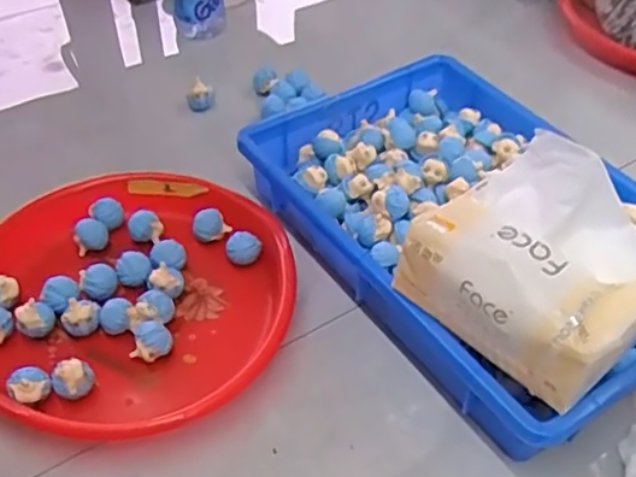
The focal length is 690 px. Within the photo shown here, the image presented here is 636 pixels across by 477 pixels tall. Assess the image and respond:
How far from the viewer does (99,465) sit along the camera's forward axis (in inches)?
17.75

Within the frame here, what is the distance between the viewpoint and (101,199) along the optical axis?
1.932 ft

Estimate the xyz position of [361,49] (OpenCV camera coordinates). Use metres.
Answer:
(0.057, -0.244, 0.938)

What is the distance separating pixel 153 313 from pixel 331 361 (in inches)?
5.40

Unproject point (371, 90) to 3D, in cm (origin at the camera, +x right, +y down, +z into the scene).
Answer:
(5.0, -13.6, 66.5)

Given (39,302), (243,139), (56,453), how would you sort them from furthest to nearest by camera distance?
(243,139), (39,302), (56,453)

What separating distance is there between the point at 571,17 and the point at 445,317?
1.797ft

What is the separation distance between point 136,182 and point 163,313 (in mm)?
142

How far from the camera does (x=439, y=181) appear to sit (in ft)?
1.906

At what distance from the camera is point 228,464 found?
44.5cm

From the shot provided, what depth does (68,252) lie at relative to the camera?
568 millimetres

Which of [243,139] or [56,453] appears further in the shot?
[243,139]

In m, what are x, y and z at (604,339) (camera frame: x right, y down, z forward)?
(0.161, 0.057, 0.389)

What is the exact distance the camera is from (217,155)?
0.932 metres

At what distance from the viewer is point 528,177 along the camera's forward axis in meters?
0.459

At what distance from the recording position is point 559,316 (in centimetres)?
39.3

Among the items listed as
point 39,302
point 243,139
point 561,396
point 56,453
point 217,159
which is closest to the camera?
point 561,396

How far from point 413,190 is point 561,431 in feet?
0.759

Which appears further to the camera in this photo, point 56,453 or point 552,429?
point 56,453

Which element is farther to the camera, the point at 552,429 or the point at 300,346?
the point at 300,346

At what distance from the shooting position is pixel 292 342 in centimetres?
52.6

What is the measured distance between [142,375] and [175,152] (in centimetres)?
48.0

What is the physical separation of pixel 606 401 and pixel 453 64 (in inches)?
14.79
